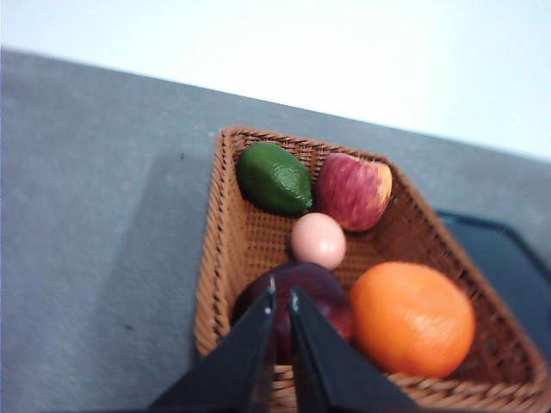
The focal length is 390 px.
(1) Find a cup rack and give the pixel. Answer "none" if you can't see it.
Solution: none
